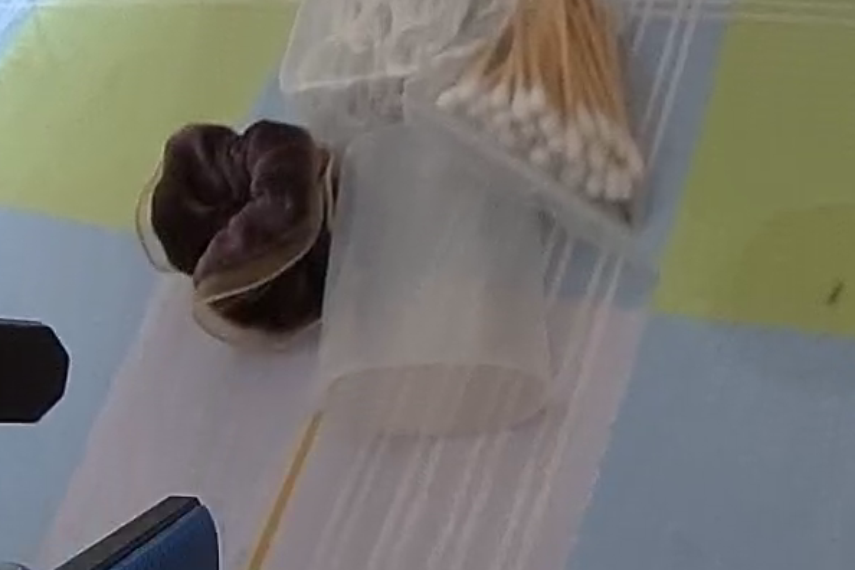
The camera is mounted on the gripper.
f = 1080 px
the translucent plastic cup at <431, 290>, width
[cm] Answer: Something like 5.4 centimetres.
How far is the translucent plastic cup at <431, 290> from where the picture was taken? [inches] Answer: About 10.4 inches from the camera.
